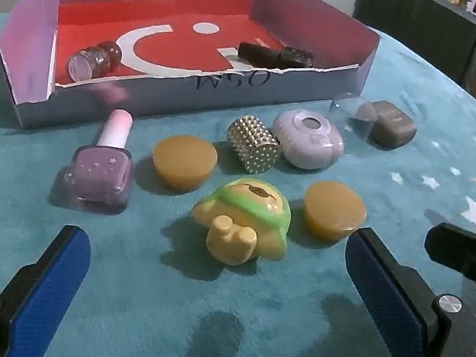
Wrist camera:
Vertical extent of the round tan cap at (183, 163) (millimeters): 16
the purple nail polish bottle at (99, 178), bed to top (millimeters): 19
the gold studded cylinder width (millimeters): 26
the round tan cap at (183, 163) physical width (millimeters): 37
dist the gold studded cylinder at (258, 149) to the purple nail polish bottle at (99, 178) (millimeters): 95
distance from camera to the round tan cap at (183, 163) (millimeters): 194
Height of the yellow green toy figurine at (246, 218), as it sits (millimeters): 34
